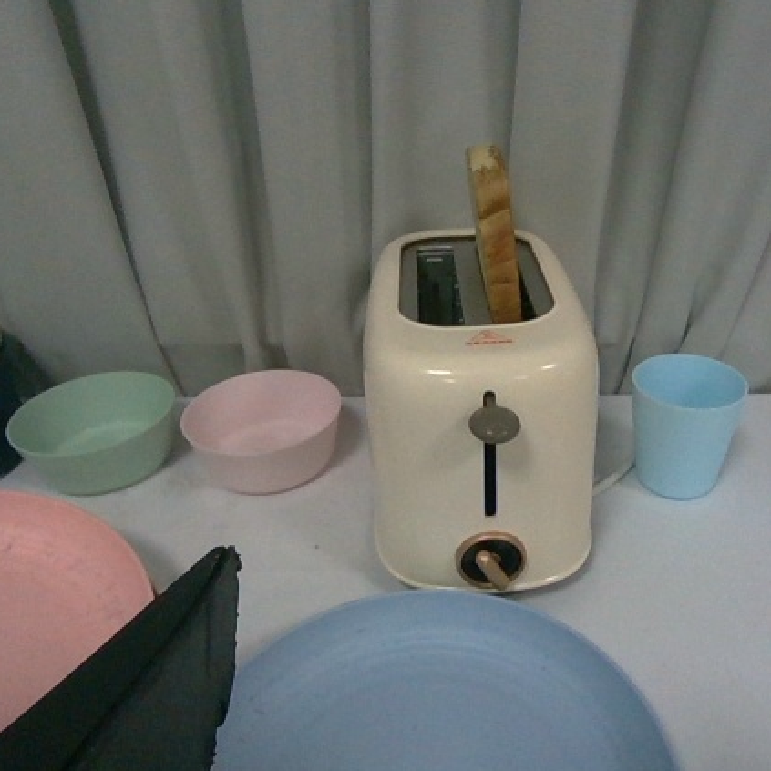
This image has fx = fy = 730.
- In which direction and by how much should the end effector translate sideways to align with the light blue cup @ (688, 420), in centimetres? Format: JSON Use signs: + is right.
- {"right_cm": 14.5}
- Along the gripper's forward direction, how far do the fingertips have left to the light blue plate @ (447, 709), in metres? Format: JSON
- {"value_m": 0.157}
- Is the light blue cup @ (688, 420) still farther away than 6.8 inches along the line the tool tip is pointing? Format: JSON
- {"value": true}
